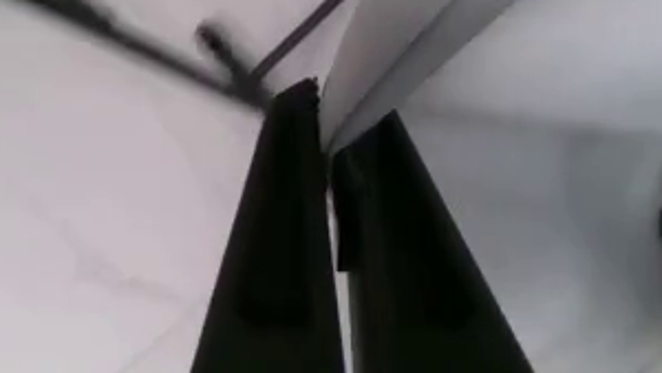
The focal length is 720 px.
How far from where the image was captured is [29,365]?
1200 mm

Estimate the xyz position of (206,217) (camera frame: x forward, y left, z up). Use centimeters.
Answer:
(114.8, 20.2, -4.9)

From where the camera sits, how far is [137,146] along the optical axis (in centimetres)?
119.4

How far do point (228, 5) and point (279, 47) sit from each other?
0.125 metres

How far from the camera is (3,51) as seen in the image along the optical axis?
1.294m

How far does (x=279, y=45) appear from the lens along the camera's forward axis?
3.769 feet

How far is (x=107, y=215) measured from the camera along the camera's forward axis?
1.196 meters

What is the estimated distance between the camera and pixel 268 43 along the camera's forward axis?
45.45 inches

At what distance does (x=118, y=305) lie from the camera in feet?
3.838

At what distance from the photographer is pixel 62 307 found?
3.928 feet

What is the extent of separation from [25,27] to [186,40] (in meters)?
0.346

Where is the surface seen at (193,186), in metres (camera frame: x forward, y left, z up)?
(1.160, 0.226, 0.000)

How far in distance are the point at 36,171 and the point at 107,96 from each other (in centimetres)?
19.0

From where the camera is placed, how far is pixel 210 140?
3.810 ft

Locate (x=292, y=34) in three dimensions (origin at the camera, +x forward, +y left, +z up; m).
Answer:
(1.146, 0.063, 0.247)
